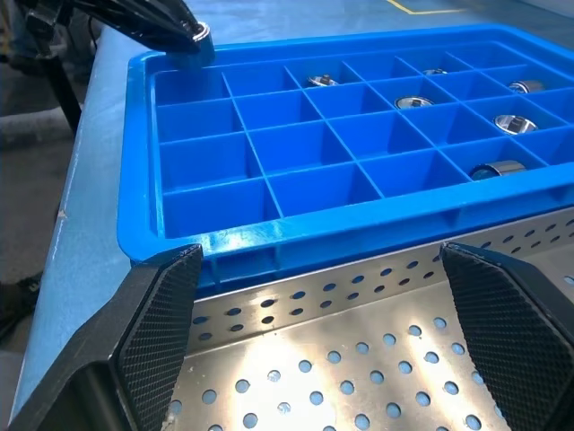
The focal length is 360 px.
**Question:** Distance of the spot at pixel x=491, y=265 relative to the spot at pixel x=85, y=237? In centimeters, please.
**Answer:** About 22.8 centimeters.

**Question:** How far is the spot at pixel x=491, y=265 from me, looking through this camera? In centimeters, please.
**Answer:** 8.1 centimeters from the camera.

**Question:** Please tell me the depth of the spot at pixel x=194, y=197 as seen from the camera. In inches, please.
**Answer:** About 7.6 inches from the camera.

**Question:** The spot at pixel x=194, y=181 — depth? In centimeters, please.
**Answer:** Around 24.6 centimeters.

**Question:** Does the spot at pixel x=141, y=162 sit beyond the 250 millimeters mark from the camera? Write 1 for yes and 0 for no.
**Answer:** 0

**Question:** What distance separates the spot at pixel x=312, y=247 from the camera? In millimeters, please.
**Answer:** That's 160 millimeters.

